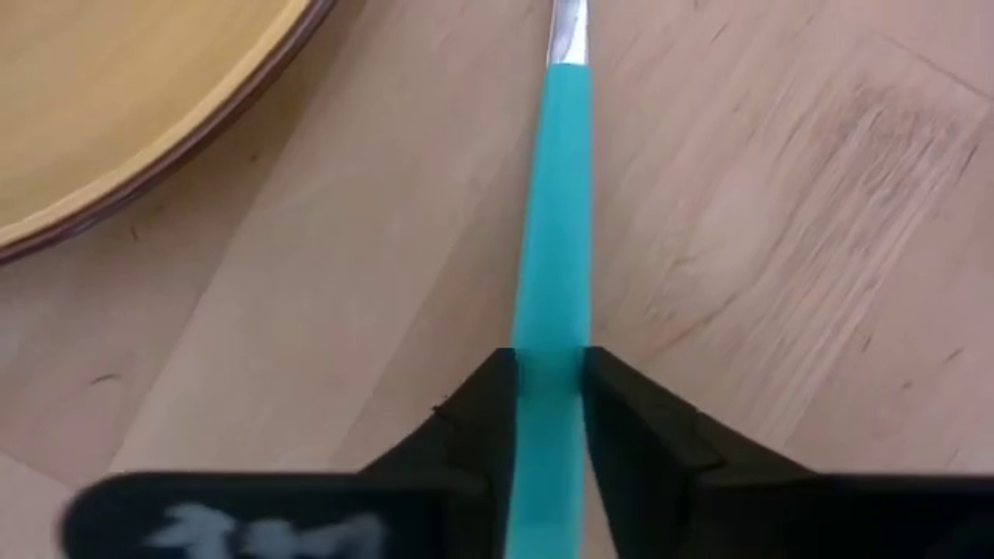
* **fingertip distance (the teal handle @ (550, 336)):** 8mm.
